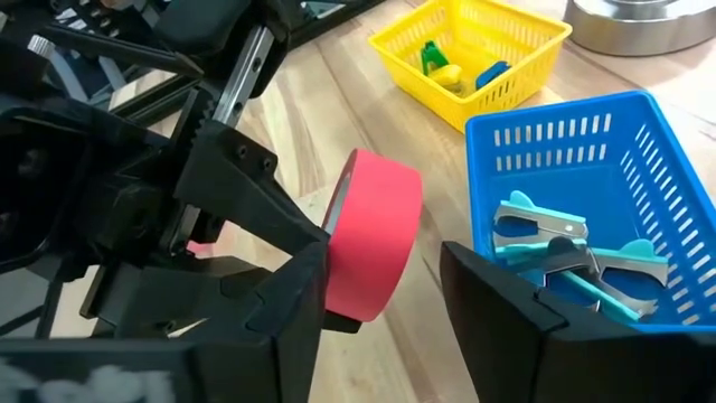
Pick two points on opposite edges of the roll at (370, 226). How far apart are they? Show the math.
Physical span ≈ 5.4 cm
Edges: (339, 314), (393, 161)
Span in the image = √((393 - 339)² + (314 - 161)²) = 162 px
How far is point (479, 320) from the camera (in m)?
0.081
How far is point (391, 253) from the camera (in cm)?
10.9
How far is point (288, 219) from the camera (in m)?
0.128
